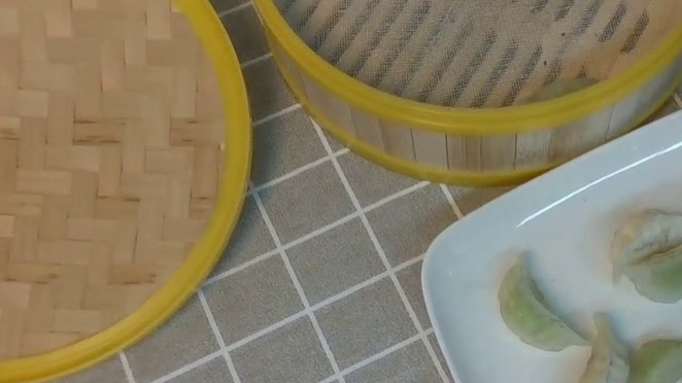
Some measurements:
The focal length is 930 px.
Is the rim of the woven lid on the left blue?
No, it is yellow.
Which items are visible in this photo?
A woven lid, a steamer basket, and a white plate of dumplings are visible on a grid-patterned surface.
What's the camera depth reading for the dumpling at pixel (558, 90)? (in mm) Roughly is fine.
490 millimeters
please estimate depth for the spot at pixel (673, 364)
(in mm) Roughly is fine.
431 millimeters
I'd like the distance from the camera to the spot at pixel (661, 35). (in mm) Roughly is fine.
493 millimeters
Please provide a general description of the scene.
The photo looks down on a surface covered with a grey and white grid pattern. A round woven lid with a yellow rim lies on the left, and a round steamer basket with yellow bands stands at the top. A white plate holding several pale green dumplings is at the lower right.
